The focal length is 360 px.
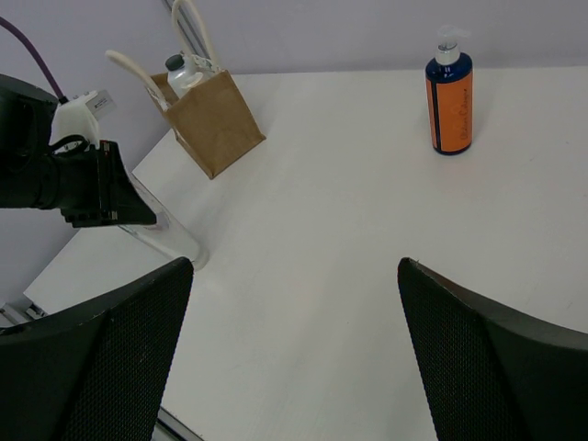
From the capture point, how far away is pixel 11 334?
2.87 inches

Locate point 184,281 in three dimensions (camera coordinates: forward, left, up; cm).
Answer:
(14.1, 4.5, -2.3)

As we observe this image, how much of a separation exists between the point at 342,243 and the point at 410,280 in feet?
1.221

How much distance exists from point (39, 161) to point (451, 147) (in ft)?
1.662

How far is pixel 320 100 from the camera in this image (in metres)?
0.739

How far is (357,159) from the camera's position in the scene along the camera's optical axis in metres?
0.595

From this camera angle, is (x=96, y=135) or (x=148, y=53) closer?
(x=96, y=135)

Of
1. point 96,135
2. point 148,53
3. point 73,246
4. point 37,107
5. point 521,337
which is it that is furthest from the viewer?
point 148,53

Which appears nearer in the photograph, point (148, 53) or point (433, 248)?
point (433, 248)

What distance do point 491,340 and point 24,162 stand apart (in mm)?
399

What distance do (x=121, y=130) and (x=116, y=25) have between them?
22.3cm

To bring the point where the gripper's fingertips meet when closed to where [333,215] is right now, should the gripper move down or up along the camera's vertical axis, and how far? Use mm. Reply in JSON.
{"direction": "up", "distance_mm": 29}

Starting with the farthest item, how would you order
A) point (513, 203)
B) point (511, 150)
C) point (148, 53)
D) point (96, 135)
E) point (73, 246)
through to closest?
point (148, 53) → point (73, 246) → point (511, 150) → point (513, 203) → point (96, 135)

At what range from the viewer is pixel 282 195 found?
23.95 inches

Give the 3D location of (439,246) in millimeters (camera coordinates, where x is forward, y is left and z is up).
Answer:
(449, -177, -29)

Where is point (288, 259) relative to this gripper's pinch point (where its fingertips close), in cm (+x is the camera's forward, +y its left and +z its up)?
(37.2, 1.4, -3.5)

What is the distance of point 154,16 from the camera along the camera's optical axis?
0.839m

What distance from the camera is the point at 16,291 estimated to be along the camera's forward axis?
0.712 m

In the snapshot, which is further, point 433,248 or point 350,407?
point 433,248

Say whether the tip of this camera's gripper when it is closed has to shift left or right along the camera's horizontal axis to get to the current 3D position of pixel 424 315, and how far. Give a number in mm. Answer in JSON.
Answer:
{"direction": "right", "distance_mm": 43}

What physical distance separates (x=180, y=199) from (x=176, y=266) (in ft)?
1.978

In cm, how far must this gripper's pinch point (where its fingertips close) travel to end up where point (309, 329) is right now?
31.7

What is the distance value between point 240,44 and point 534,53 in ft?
2.059

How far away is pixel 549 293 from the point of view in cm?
37.3

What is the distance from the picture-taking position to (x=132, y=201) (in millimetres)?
451

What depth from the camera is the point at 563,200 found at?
1.405ft

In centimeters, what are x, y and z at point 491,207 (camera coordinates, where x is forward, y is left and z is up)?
(45.7, -24.8, 2.1)
